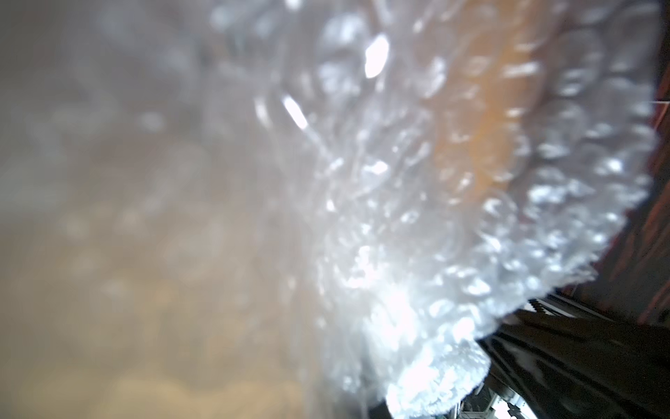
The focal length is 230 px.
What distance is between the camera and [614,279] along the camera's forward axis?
462mm

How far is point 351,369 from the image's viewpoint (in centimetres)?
7.4

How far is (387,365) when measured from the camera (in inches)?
4.60

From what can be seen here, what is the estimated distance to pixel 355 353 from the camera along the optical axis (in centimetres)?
8.9
